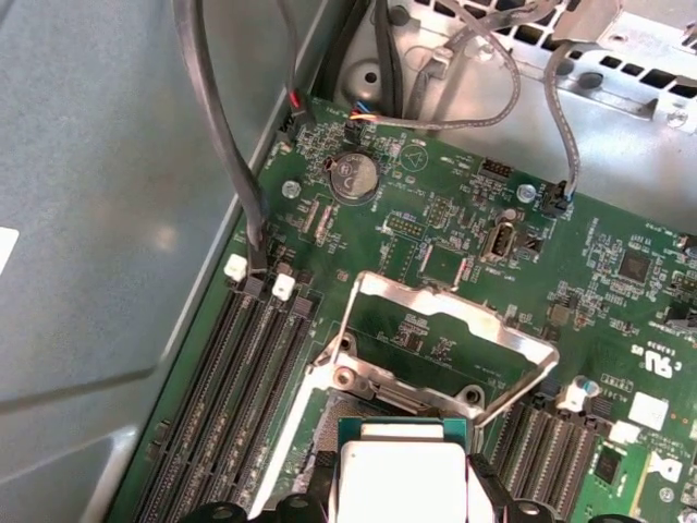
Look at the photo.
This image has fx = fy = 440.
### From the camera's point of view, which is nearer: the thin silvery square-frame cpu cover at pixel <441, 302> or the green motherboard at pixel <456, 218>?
thin silvery square-frame cpu cover

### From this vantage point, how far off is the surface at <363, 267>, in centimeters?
18.3

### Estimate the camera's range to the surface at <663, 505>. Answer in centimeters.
16.6

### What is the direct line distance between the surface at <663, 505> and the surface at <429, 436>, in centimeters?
11.1

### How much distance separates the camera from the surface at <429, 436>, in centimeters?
13.2

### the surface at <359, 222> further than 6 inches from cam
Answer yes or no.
yes

